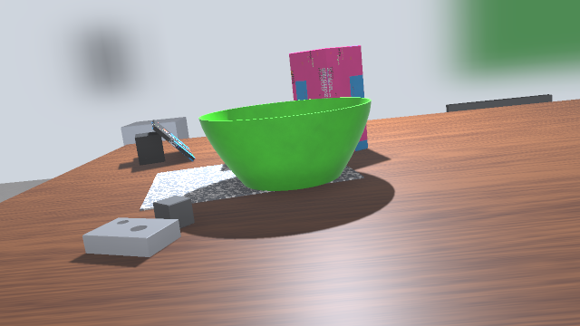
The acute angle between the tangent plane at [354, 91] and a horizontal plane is 90°.
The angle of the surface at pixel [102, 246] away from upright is 0°.
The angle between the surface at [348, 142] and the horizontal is 63°.
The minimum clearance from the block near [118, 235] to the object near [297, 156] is 141 mm.
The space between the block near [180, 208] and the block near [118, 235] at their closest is 12 mm.
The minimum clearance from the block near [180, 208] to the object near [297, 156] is 99 mm.
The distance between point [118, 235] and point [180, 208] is 82 mm.
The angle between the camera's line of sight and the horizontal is 12°.
